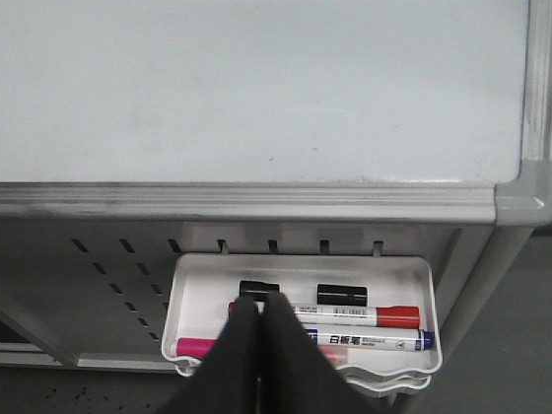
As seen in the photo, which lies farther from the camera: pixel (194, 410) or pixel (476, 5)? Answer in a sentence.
Pixel (476, 5), it's more distant.
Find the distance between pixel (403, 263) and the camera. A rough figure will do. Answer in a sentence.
Its depth is about 382 millimeters.
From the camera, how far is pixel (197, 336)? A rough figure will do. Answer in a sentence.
Pixel (197, 336) sits about 379 millimeters away.
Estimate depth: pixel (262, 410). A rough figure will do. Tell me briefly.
101 millimeters, roughly.
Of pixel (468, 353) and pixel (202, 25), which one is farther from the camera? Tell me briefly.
Pixel (468, 353), by depth.
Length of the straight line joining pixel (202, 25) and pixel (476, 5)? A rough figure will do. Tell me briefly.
Straight line: 126 millimeters.
